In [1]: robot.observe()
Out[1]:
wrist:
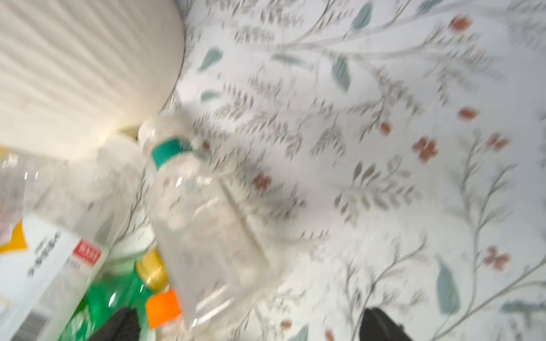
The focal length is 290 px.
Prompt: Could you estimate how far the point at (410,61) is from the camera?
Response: 24.5 centimetres

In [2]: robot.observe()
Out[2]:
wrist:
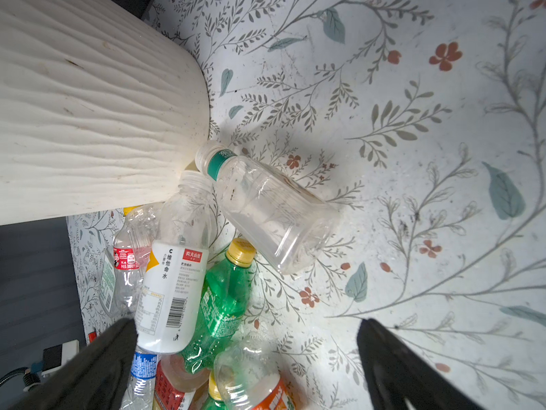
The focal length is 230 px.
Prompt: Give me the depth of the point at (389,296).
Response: 19.6 centimetres

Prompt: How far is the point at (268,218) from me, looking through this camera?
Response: 18.0 centimetres

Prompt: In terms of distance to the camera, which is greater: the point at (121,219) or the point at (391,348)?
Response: The point at (121,219)

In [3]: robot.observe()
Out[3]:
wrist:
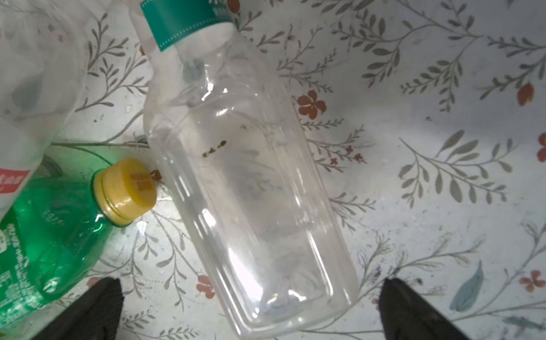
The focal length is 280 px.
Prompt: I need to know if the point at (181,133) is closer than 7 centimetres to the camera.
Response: Nope

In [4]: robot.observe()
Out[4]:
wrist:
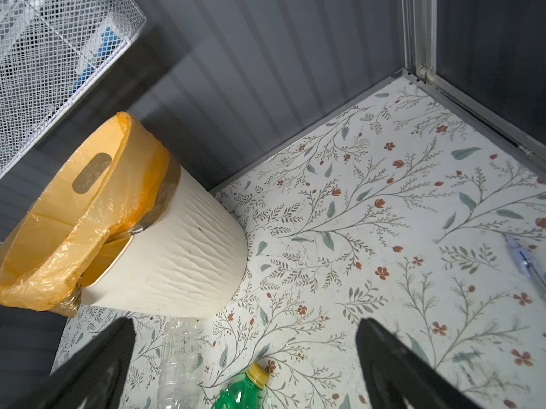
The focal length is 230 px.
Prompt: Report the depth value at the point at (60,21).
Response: 24.0 centimetres

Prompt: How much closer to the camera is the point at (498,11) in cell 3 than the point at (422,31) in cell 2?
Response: 3.8 centimetres

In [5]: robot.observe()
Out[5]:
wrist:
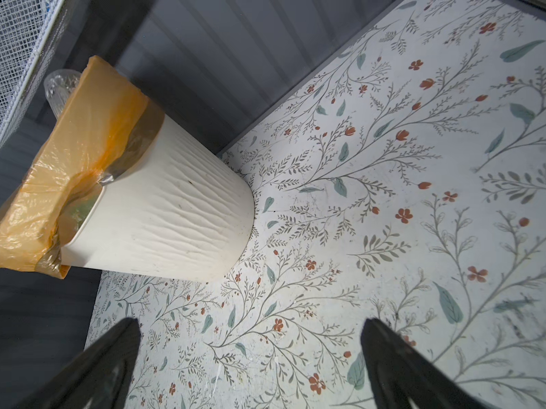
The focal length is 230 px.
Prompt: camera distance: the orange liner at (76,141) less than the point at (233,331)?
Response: Yep

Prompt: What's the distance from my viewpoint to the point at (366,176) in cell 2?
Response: 19.8 centimetres

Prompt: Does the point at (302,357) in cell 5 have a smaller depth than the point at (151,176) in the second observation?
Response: Nope

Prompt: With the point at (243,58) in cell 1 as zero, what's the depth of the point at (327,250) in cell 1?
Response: -5.6 centimetres

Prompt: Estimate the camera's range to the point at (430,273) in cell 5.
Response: 25.0 centimetres

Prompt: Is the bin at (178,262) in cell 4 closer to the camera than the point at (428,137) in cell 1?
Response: Nope

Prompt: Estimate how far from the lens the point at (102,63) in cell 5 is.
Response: 24.2 centimetres

